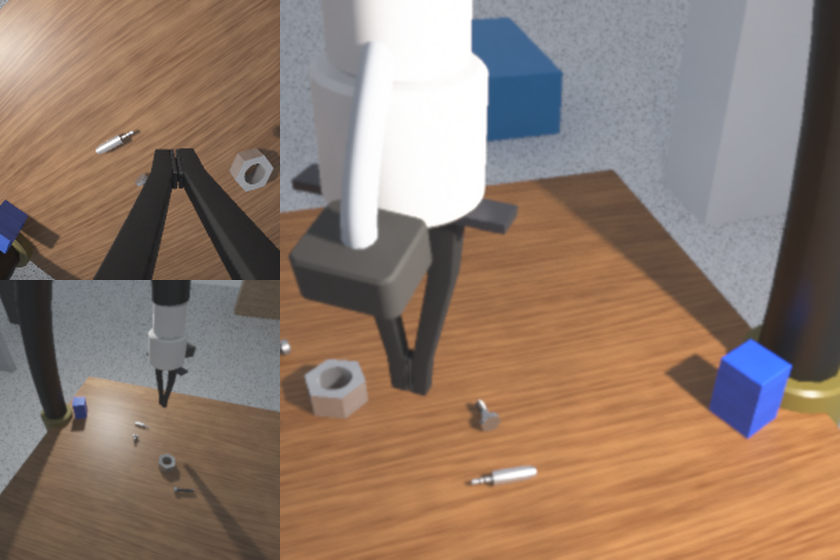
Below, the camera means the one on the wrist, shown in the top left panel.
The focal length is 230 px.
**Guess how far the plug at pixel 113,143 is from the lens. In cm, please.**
22.2 centimetres

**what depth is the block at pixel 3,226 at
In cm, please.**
23.6 centimetres

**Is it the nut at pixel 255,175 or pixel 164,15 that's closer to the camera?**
pixel 164,15

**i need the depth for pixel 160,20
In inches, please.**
7.4 inches

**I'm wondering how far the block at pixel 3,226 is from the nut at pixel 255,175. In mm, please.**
294 millimetres

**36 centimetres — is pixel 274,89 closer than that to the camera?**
yes

